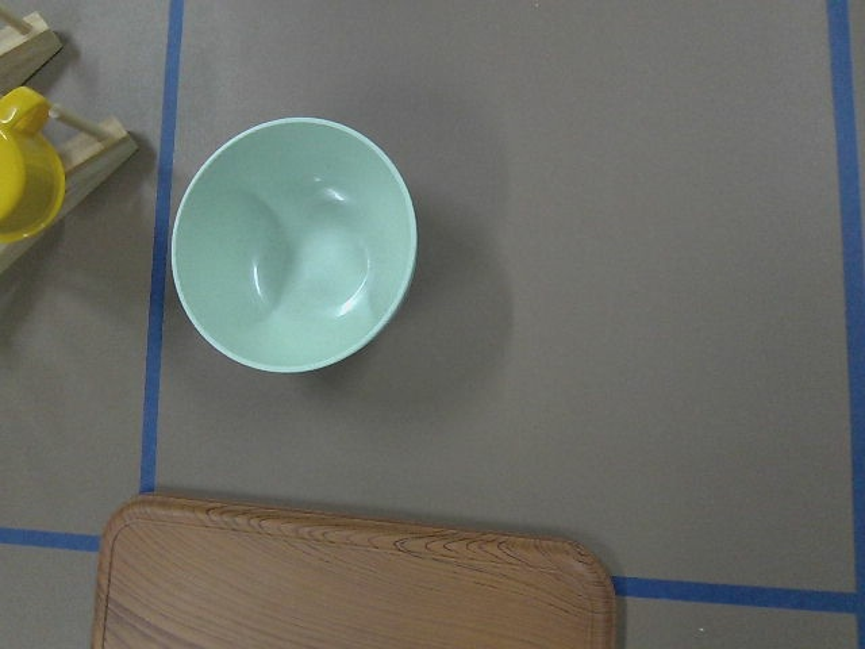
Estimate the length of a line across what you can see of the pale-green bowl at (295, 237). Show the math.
Actual span ≈ 13.4 cm
Edge pixels: (293, 118), (293, 371)
Span in pixels = 371 - 118 = 253 px
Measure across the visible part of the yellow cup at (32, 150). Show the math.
Actual span ≈ 8.7 cm
Edge pixels: (32, 91), (32, 235)
Span in pixels = 235 - 91 = 144 px
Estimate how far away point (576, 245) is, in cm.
35.4
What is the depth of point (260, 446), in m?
0.377
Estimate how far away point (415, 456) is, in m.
0.359
